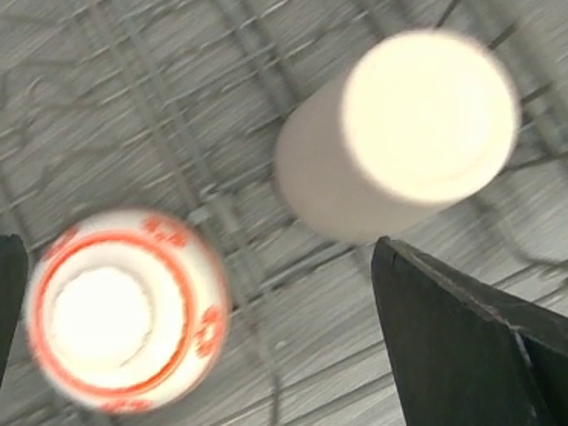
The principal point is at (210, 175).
### Tell me the x, y and z of the beige cup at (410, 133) as seen from the camera, in meters, with x right, y up, z forward.
[0.067, 0.014, 0.203]

